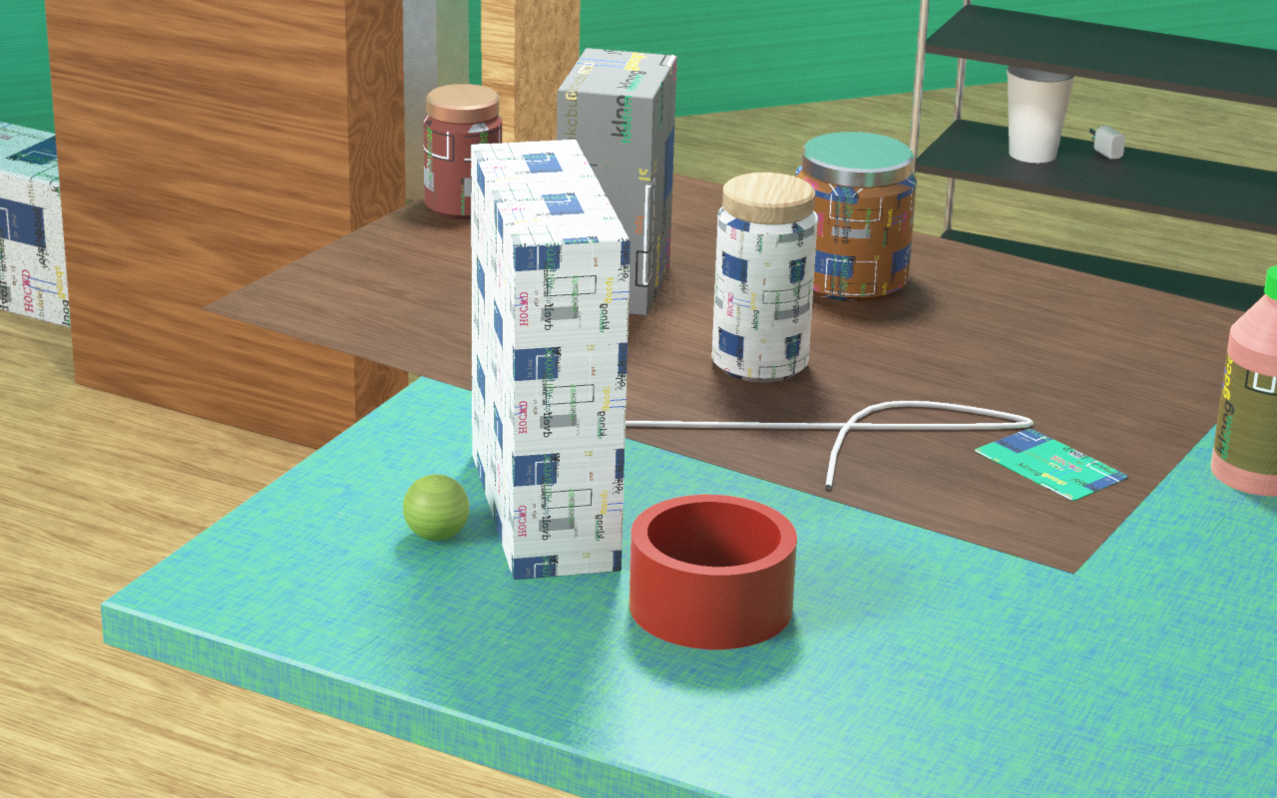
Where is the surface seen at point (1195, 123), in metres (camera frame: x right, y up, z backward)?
(1.052, 0.521, -4.725)

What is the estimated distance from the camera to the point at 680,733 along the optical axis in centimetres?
132.1

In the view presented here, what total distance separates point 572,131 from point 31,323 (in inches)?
86.41

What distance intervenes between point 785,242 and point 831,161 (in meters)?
0.17

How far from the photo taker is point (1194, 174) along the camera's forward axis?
312.0 cm

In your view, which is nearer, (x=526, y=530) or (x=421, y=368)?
(x=526, y=530)

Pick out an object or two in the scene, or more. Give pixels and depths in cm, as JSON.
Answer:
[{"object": "ball", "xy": [436, 507], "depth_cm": 147.7}]

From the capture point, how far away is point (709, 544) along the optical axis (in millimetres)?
1465

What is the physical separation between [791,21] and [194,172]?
5.455 ft

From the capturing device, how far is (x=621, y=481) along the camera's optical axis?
4.746 ft

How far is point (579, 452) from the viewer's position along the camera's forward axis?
4.699 ft

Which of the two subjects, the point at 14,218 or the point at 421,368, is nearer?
the point at 421,368

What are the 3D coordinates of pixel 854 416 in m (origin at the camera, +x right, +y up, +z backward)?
(0.143, -0.012, -1.658)

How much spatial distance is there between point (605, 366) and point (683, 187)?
0.65 meters

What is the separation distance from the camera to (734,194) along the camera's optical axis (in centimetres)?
166.6

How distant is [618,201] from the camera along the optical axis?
1770mm

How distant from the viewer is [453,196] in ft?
6.39

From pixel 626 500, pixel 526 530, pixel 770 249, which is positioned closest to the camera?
pixel 526 530
